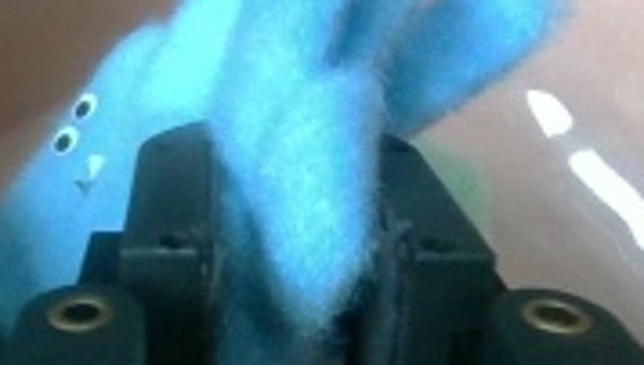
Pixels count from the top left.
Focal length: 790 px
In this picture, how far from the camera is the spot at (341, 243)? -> around 8.3cm
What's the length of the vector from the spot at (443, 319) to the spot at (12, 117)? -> around 18.4cm
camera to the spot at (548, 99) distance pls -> around 21.2cm
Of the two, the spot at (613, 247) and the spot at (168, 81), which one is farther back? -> the spot at (613, 247)
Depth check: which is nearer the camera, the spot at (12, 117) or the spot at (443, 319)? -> the spot at (443, 319)
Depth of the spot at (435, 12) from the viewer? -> around 10.8cm
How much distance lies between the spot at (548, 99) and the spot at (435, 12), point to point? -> around 11.2cm
